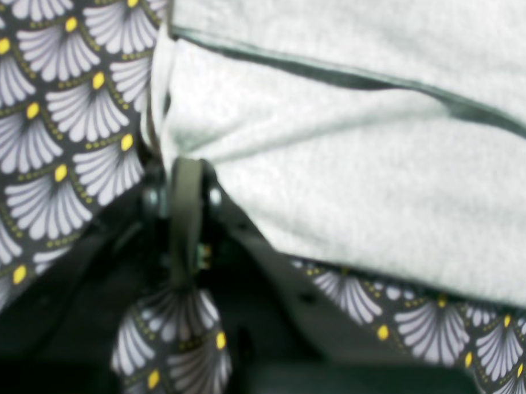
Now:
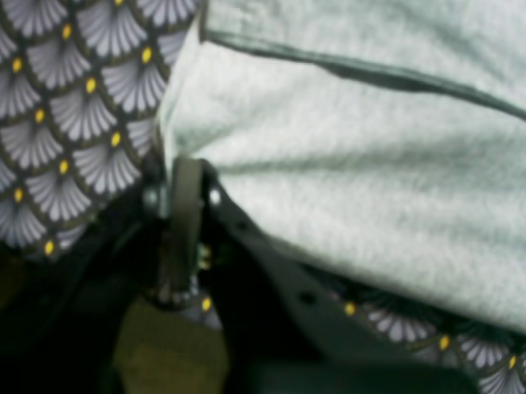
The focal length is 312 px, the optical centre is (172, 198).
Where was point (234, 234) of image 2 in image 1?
on the gripper
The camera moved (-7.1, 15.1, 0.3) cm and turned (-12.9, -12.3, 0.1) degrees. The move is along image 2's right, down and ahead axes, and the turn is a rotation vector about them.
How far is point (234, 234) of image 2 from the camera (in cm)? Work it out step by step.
Match in image 1: it moves with the camera, so can't triangulate
Depth ≈ 8.3 cm
